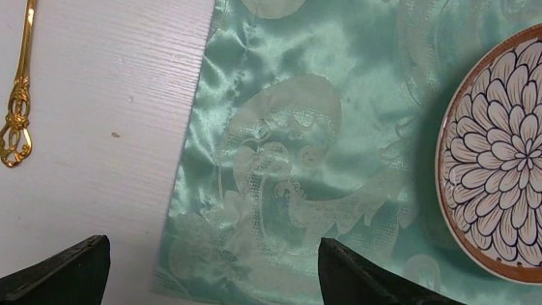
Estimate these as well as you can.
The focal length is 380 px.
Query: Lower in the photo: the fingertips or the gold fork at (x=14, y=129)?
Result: The fingertips are lower in the photo.
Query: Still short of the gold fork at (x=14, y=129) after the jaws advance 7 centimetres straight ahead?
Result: Yes
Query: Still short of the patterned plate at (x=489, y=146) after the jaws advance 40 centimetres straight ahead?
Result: No
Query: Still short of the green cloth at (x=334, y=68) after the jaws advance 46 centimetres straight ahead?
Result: No
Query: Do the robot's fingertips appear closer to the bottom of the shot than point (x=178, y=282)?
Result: No.
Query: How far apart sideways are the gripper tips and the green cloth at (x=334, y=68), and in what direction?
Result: Best guess: 9.0 centimetres right.
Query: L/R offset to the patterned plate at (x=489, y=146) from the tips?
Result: Around 22.6 centimetres right.
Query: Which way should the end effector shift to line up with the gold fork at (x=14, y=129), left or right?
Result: Left.
